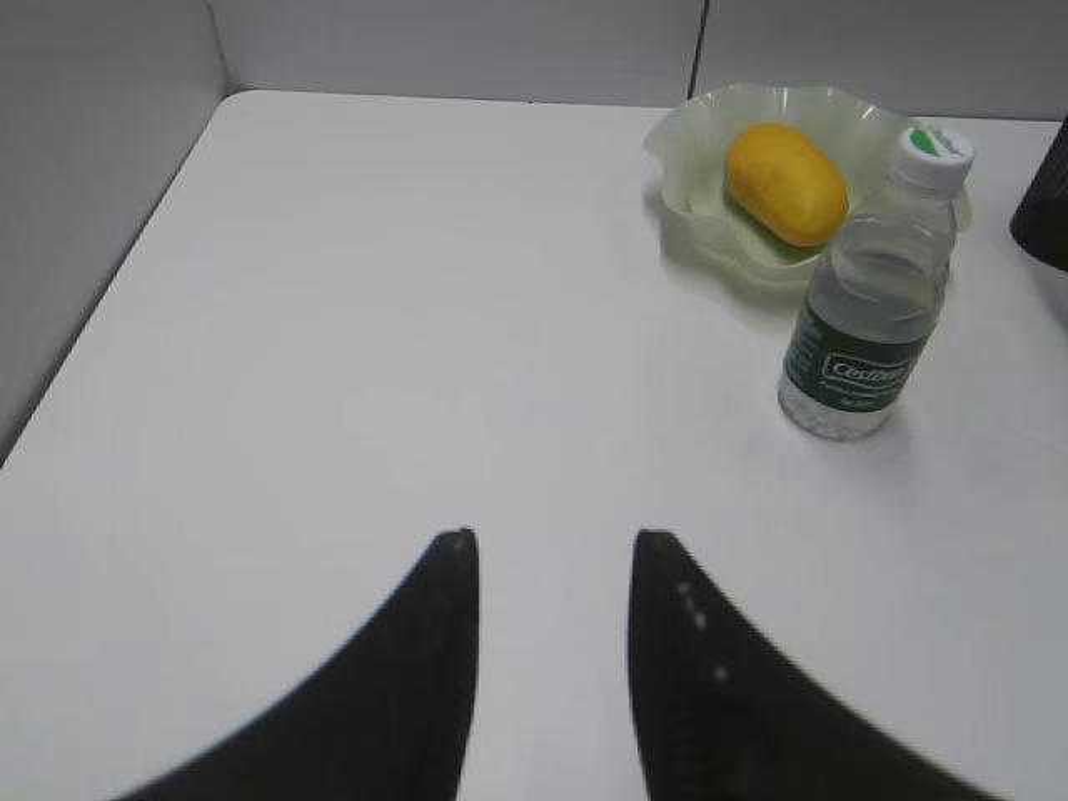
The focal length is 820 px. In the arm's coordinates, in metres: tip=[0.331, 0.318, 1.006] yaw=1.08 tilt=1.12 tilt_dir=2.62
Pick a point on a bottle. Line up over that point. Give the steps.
Bottle: pixel (876, 287)
Where the gripper would land: below the picture
Gap right in the picture: about 0.162 m
Gap up in the picture: about 0.233 m
Picture right, in the arm's axes = (cos(yaw), sin(yaw)) = (cos(1.08), sin(1.08)) = (0.471, 0.882)
Picture up, in the arm's axes = (-sin(yaw), cos(yaw)) = (-0.882, 0.471)
Move = gap right * picture right + gap up * picture up = 0.162 * (0.471, 0.882) + 0.233 * (-0.882, 0.471) = (-0.129, 0.253) m
Goal = tip + move = (0.331, 0.318) + (-0.129, 0.253) = (0.202, 0.571) m
Length of the move = sqrt((-0.129)^2 + 0.253^2) = 0.284 m
Lined up already (within 0.02 m)? 0.284 >= 0.02, so no
